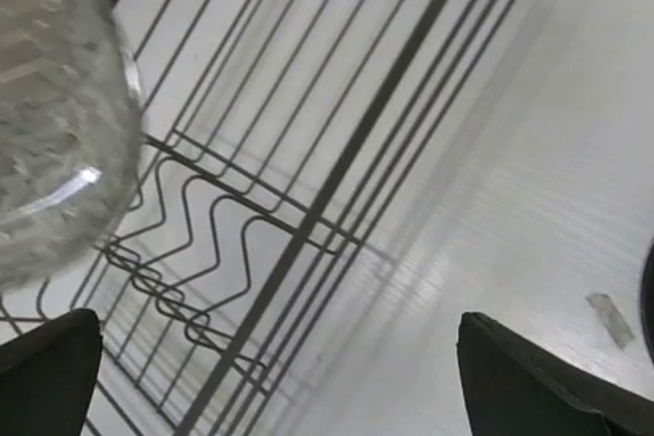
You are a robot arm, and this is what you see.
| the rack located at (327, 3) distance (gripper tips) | 38 cm |
